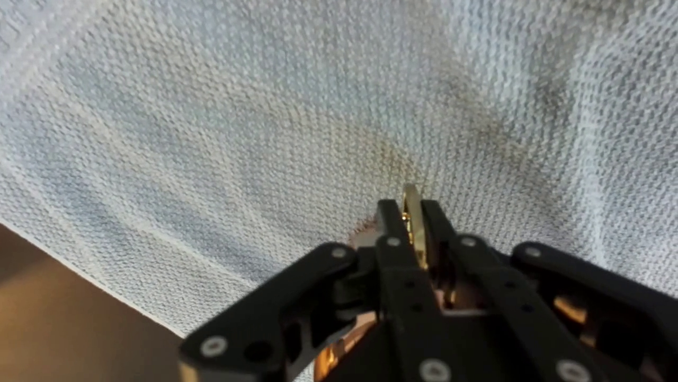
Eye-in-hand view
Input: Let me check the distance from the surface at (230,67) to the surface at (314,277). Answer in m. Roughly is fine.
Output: 0.11 m
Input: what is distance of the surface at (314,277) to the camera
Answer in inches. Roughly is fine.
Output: 4 in
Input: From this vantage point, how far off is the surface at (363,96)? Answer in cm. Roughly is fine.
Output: 18 cm
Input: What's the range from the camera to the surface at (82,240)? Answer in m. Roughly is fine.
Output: 0.25 m
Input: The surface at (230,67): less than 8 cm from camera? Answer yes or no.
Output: no
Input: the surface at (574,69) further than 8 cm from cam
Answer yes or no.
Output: yes
